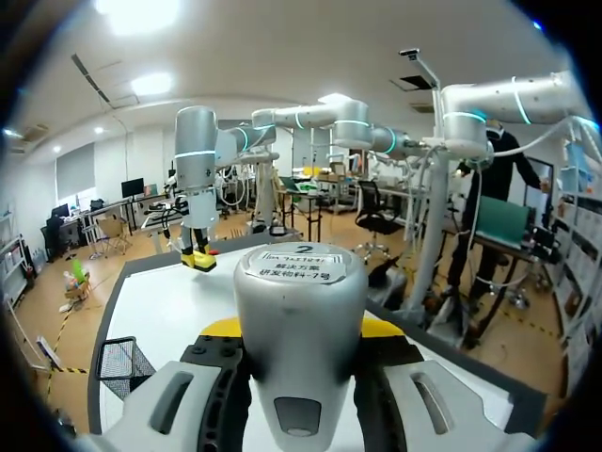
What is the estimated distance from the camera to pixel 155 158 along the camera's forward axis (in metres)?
3.552

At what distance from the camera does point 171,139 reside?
369.1 cm

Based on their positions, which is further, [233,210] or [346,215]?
[233,210]

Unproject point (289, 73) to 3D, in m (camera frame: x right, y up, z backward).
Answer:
(-0.269, 2.544, -2.427)

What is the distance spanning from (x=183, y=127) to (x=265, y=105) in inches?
175.70

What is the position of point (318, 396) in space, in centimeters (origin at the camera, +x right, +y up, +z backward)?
(0.5, -7.3, -6.6)

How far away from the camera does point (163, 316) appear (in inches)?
13.59

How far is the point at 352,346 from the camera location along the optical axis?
2.79 inches

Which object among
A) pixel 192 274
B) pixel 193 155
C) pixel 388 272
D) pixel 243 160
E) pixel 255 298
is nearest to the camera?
pixel 255 298

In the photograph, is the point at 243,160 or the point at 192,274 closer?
the point at 192,274

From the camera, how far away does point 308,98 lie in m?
3.595

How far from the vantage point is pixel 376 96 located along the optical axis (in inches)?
124.47

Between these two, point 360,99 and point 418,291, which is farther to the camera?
point 360,99

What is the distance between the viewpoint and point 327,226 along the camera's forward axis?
3.531 meters

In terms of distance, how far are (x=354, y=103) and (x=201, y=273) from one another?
0.748 m

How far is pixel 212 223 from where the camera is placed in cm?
43.3

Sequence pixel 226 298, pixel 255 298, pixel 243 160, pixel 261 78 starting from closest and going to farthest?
1. pixel 255 298
2. pixel 226 298
3. pixel 243 160
4. pixel 261 78

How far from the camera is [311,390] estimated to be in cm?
6.5

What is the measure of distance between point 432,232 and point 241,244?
90.9 cm

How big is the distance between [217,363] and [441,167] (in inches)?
39.71

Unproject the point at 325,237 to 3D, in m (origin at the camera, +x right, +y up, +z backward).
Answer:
(0.302, -0.071, -3.021)

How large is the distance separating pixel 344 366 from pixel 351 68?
332.6 centimetres

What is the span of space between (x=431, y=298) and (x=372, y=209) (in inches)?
56.26
